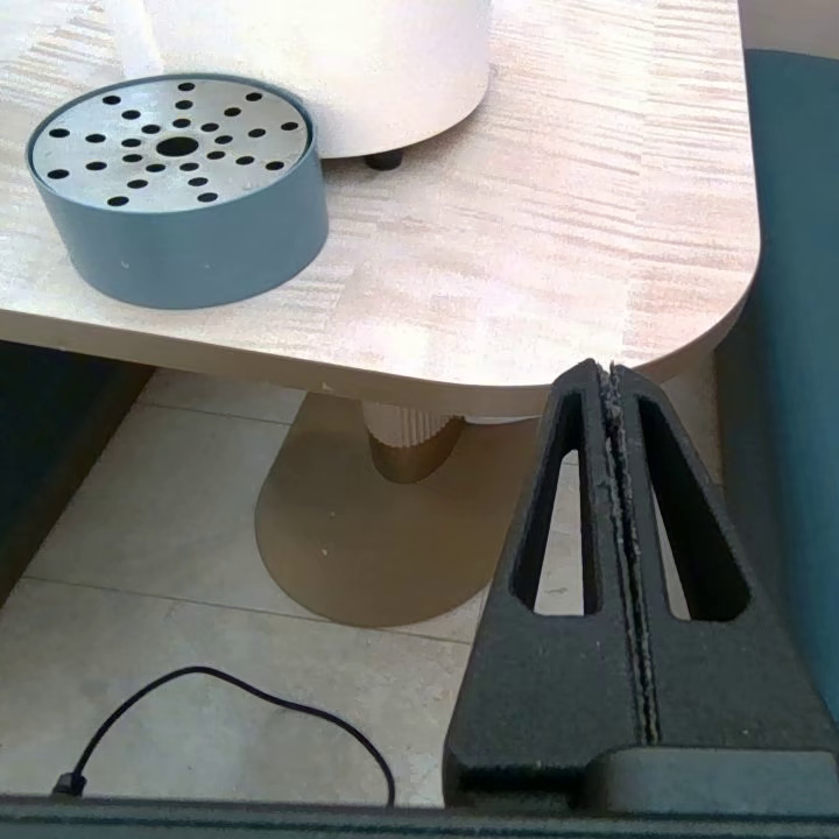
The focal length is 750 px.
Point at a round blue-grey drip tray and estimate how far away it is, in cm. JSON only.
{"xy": [171, 159], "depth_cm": 32.0}
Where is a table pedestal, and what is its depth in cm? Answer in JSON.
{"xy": [378, 543], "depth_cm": 109.9}
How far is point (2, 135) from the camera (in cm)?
41.5
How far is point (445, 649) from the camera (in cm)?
101.0
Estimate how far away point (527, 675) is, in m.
0.075
